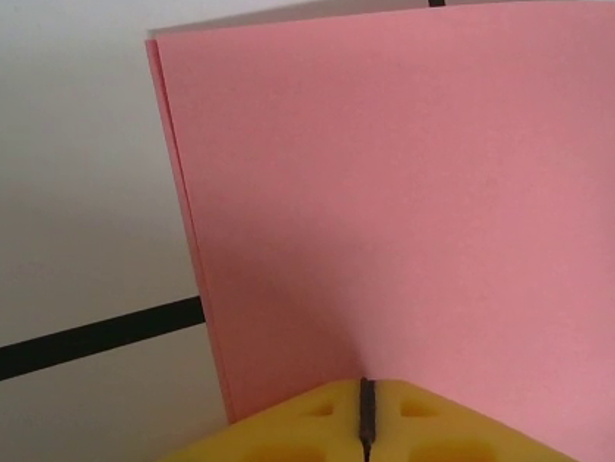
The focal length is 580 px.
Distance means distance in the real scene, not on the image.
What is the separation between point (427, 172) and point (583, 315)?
0.048 meters

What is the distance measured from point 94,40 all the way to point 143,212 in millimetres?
24

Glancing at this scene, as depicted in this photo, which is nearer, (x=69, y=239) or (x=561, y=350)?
(x=69, y=239)

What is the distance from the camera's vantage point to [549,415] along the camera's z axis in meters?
0.114

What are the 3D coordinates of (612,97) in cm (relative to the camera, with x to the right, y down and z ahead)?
(6.6, -2.9, 11.8)

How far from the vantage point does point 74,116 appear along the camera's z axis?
0.079 meters

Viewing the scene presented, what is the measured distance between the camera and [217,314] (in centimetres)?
8.7

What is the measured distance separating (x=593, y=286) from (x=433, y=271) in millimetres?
41

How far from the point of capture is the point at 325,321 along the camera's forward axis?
95mm

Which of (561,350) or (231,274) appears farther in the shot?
(561,350)

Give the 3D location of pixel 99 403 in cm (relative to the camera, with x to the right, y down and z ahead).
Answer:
(-2.7, 2.3, 8.1)

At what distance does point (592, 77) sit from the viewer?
115 mm

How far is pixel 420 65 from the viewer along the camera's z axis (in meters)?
0.100

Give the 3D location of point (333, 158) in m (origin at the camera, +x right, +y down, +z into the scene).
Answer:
(0.004, -0.012, 0.094)

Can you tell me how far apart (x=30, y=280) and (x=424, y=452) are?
0.177 feet

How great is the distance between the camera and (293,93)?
0.299 ft

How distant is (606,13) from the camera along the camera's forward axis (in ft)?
0.379

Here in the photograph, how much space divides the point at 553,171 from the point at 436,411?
0.191ft

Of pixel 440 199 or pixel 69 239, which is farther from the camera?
pixel 440 199

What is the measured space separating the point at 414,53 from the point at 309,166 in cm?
2.9

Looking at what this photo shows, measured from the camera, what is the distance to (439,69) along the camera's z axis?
10.1 cm
